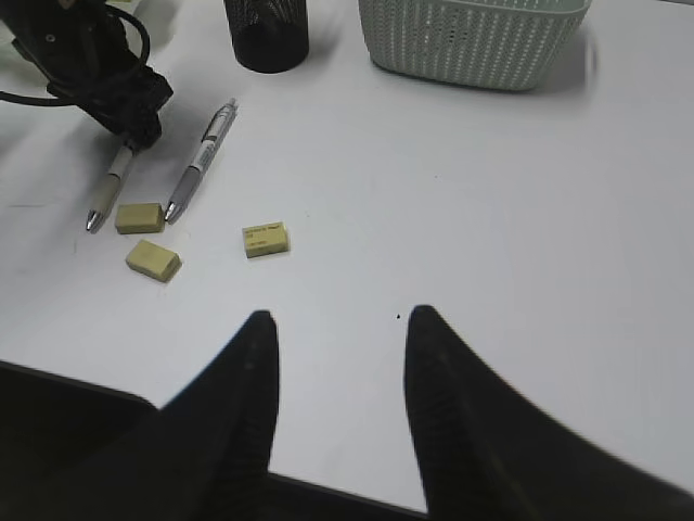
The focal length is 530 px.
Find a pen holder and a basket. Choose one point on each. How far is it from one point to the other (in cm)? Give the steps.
Pen holder: at (268, 29), depth ≈ 48.6 cm
Basket: at (488, 43), depth ≈ 45.8 cm
Offset in the image plane ≈ 19.4 cm
Depth offset = 48.6 - 45.8 = 2.8 cm
Distance = √(offset in the image plane² + depth offset²) = √(19.4² + 2.8²) = 19.6 cm
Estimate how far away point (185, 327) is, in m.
0.362
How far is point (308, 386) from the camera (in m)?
0.339
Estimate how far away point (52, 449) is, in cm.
31.7
